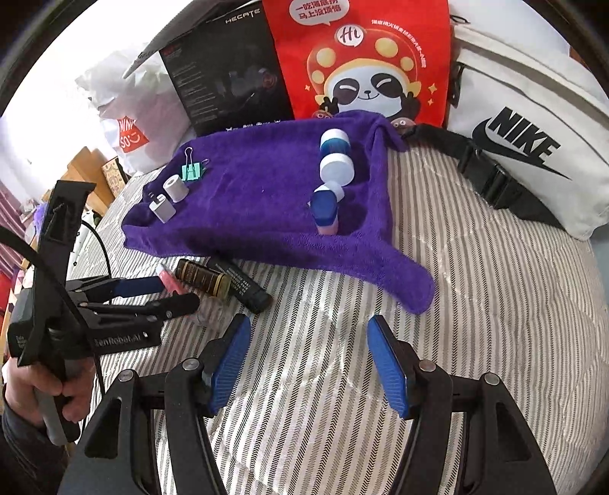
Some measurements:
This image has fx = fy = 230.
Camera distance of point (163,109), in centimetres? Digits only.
30.4
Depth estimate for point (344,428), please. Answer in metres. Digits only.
0.127
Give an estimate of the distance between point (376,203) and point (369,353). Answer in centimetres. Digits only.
11.6
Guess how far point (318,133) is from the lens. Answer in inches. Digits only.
11.3
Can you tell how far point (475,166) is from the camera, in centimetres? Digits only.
20.1
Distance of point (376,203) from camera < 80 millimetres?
No.
